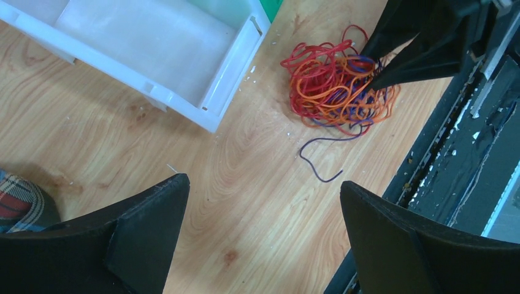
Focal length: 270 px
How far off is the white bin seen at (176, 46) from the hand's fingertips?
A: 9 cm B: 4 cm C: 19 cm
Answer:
C
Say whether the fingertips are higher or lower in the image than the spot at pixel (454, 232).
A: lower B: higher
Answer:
B
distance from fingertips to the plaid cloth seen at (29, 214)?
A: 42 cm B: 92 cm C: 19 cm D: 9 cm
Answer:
C
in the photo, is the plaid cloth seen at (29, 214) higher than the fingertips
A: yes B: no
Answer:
B
